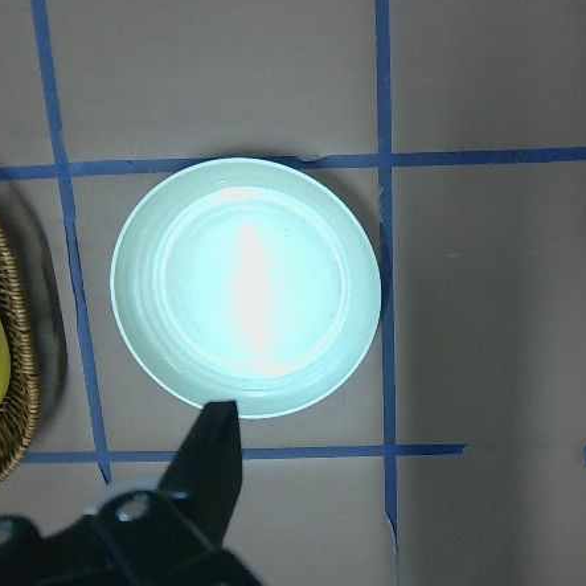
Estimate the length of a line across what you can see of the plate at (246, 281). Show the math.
Physical size ≈ 19.6 cm
Edge pixels: (112, 257), (377, 316)
Size in pixels = √((377 − 112)² + (316 − 257)²) = 271 px
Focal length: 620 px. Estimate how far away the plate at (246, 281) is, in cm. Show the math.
Depth = focal length × physical size ÷ size in pixels = 620 × 19.6 ÷ 271 = 44.8 cm
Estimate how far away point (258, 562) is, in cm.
53.3
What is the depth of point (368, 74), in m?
0.440
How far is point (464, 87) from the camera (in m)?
0.442
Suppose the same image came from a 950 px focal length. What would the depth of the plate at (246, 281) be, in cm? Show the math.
Depth = focal length × physical size ÷ size in pixels = 950 × 19.6 ÷ 271 = 68.7 cm
